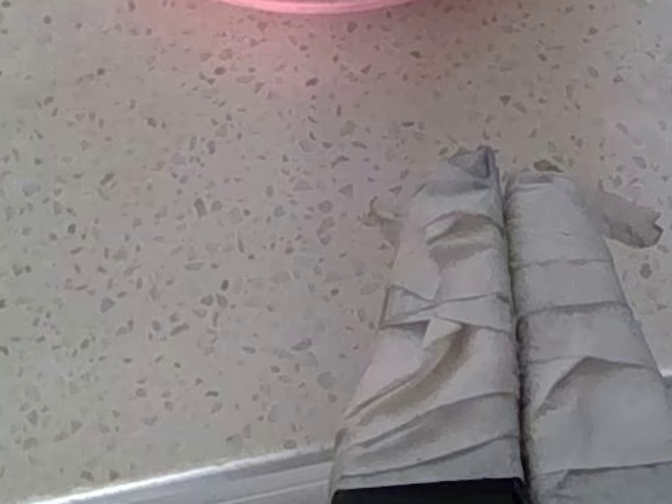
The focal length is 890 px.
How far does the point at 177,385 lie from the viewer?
0.255 meters

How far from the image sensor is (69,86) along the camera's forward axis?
28.4 centimetres

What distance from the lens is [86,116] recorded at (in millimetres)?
281

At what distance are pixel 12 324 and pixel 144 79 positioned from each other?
0.084 meters

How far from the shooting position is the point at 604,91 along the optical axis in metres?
0.270

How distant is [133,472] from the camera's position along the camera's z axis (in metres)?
0.249

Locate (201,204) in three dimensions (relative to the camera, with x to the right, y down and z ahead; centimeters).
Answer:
(-3.9, -1.5, 27.0)

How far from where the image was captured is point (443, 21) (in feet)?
0.922

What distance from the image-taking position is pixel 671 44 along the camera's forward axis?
0.899 ft

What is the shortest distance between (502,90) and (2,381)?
172 mm

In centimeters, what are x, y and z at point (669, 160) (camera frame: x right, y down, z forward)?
(10.3, -2.8, 26.3)

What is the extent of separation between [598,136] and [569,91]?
0.057 ft

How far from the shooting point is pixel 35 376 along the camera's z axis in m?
0.260

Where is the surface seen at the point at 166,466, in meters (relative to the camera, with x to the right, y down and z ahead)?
(-0.046, 0.059, 0.249)

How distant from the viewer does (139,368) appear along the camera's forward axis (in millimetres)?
257
